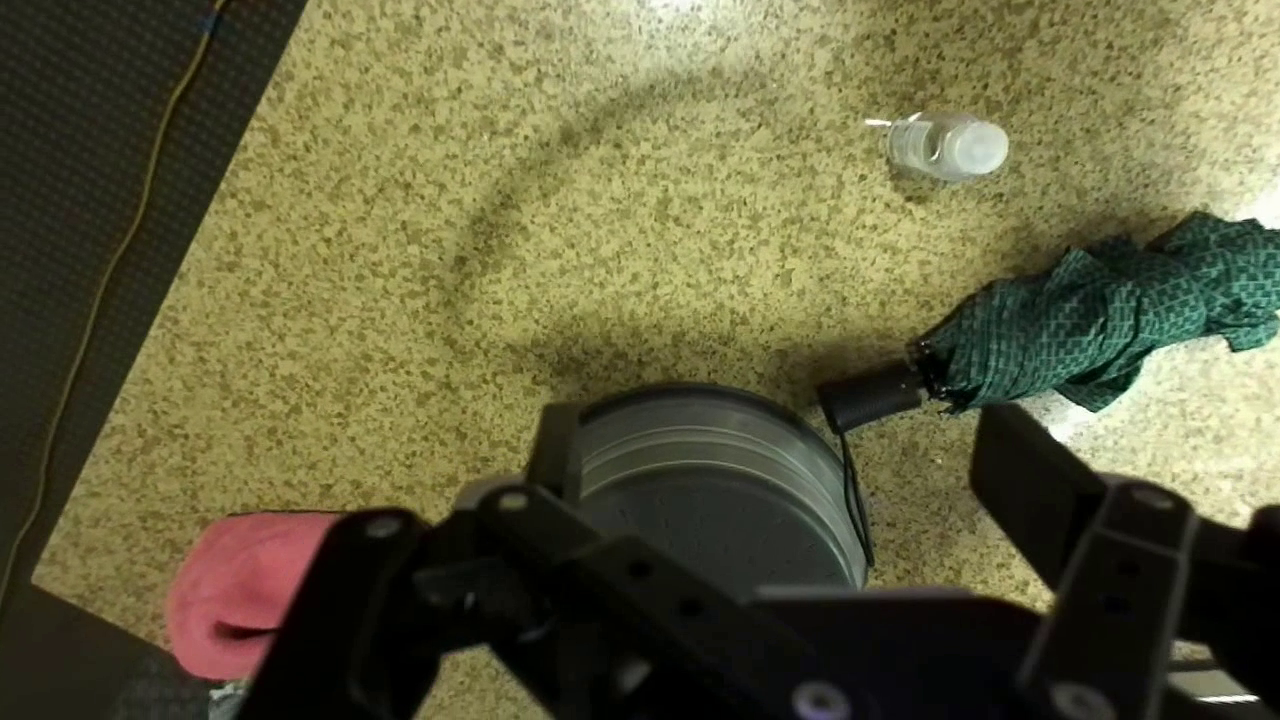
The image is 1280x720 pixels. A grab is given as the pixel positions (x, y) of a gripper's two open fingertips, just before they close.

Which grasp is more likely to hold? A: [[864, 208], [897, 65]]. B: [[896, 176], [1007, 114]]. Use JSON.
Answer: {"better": "B", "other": "misses"}

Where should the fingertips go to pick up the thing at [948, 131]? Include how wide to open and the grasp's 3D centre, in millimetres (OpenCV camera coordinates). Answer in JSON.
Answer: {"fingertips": [[939, 198], [962, 93]], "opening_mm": 52, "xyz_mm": [158, -111, 378]}

